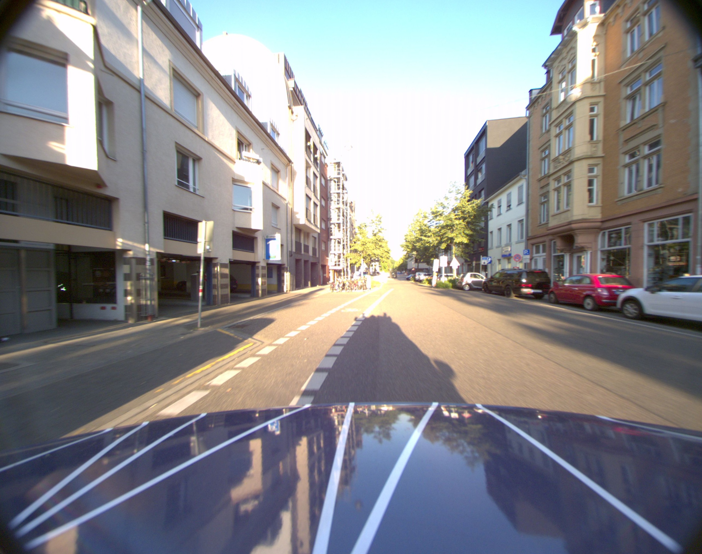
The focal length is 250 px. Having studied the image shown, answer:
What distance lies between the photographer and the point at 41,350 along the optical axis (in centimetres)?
546

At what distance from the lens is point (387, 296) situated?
54.6 feet

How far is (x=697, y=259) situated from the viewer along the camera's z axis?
31.6 feet

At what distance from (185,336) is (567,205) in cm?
2101

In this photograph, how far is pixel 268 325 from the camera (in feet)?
27.4

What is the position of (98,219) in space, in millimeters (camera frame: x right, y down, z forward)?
(-8207, -1944, 7975)

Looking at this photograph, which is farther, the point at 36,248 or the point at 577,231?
the point at 577,231

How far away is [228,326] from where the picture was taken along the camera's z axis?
8.19 m

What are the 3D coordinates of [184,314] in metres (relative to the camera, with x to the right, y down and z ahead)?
(-6.75, 1.40, 9.90)

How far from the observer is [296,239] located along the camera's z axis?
876 inches

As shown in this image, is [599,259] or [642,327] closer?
[642,327]

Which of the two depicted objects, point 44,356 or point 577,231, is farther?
point 577,231

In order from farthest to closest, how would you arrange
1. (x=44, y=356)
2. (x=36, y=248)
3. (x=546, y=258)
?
1. (x=546, y=258)
2. (x=36, y=248)
3. (x=44, y=356)

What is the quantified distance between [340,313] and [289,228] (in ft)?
40.0

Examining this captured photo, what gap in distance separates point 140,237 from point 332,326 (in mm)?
6796

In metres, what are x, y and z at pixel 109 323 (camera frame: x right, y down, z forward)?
(-7.95, 1.43, 8.06)

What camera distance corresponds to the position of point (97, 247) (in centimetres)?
691

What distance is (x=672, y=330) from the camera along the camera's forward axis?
744 centimetres

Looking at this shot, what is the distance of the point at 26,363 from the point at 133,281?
335 centimetres

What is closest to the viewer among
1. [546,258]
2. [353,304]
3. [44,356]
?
[44,356]

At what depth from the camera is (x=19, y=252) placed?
6.26 m

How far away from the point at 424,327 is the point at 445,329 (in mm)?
619

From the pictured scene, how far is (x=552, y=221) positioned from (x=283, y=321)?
1832cm
